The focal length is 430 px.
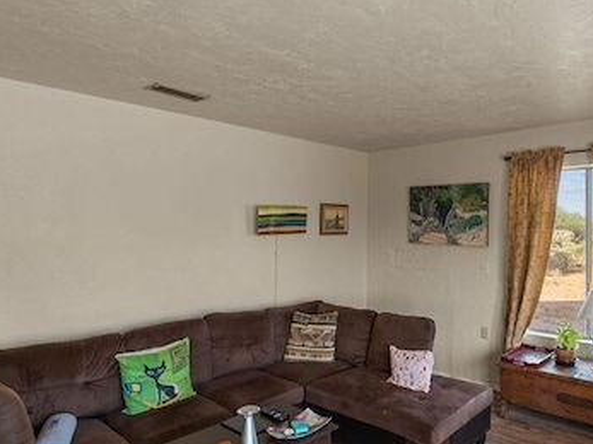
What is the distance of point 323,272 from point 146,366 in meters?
2.12

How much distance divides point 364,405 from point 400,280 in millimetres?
2053

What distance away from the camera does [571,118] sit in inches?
124

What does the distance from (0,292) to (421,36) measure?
2.92 meters

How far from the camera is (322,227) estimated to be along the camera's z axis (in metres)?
4.74

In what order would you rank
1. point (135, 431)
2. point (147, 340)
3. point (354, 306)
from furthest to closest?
point (354, 306)
point (147, 340)
point (135, 431)

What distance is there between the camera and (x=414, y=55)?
2.18m

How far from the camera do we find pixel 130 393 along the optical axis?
119 inches

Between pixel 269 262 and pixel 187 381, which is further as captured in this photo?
pixel 269 262

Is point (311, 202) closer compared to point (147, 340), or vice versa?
point (147, 340)

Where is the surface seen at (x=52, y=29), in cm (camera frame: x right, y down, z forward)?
(-107, -89, 230)

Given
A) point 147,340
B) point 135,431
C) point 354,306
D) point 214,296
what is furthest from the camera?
point 354,306

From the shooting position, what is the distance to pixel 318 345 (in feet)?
12.4

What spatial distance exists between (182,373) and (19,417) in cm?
105

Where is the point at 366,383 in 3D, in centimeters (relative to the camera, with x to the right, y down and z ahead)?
(55, 120, 316)

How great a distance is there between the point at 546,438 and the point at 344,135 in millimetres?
3159

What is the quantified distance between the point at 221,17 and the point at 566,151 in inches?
115

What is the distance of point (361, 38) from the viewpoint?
6.72 ft

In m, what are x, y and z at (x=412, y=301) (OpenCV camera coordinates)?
(1.30, 0.87, 4.55)

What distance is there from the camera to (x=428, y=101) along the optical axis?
296cm

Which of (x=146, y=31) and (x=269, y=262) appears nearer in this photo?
(x=146, y=31)

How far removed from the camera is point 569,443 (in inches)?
112

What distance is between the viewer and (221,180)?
159 inches
